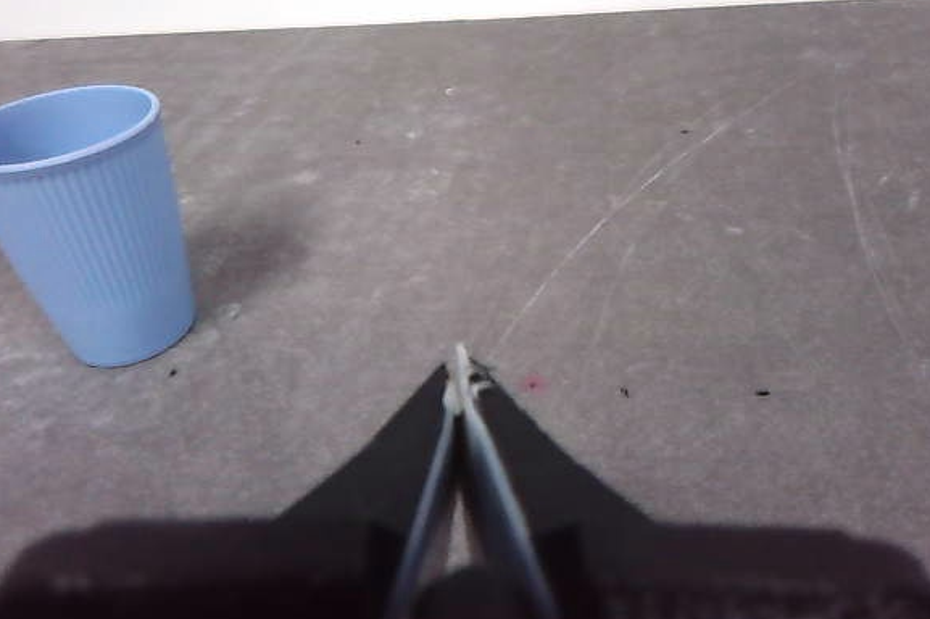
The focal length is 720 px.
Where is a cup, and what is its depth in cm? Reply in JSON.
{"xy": [63, 170], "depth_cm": 24.2}
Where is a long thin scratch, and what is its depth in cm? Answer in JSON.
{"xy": [621, 203], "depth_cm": 41.4}
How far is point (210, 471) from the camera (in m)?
0.28
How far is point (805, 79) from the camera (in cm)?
53.7
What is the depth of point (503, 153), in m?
0.48
